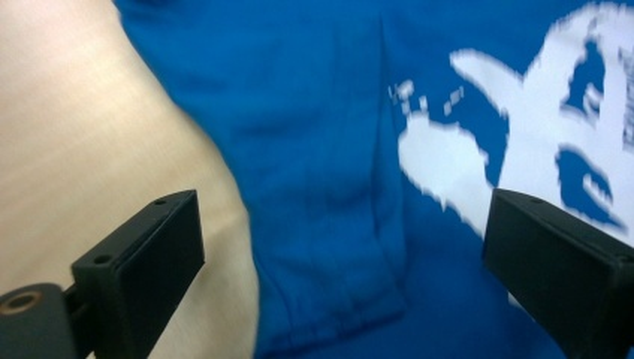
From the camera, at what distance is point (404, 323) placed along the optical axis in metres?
0.088

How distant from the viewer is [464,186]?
0.352ft

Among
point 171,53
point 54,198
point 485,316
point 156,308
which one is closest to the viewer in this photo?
point 156,308

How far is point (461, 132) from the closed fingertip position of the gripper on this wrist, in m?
0.052

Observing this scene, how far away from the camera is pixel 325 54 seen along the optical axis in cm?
14.3

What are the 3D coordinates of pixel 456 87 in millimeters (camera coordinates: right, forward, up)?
(58, 135, 39)

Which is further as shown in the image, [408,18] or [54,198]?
[408,18]

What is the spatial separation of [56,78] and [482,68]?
0.610ft

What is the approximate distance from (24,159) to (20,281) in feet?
0.156

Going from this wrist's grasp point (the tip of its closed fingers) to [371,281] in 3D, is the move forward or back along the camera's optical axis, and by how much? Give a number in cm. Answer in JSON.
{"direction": "back", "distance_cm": 2.3}

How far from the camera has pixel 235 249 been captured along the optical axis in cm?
10.6

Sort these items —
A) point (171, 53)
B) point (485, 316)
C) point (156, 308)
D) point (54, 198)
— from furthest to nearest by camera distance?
point (171, 53), point (54, 198), point (485, 316), point (156, 308)

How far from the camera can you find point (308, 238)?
0.095 meters

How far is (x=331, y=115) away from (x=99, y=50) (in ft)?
0.373

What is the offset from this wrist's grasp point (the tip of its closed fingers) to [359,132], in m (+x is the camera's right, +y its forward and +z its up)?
(0.006, 0.002, 0.024)

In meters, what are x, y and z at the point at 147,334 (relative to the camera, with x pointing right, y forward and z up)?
(-0.034, 0.064, -0.031)

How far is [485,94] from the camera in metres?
0.133

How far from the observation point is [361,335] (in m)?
0.086

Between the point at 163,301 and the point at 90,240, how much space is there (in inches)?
2.22

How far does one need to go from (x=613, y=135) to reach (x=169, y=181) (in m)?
0.166

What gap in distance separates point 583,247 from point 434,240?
0.038 metres

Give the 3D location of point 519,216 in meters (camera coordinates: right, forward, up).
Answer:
(0.050, 0.080, -0.009)

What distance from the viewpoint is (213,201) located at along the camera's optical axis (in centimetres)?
11.3

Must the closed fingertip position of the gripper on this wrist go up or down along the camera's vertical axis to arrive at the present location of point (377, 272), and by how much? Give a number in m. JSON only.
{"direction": "down", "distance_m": 0.019}

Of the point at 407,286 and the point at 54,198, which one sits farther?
the point at 54,198

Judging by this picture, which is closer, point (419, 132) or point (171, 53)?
point (419, 132)

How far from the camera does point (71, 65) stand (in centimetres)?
14.3
